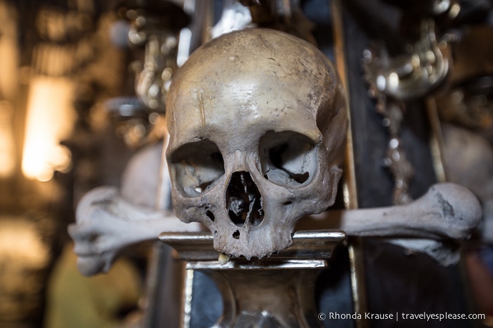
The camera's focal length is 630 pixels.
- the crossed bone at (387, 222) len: 390 mm
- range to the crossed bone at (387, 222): 577 mm
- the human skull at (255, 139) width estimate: 142 mm
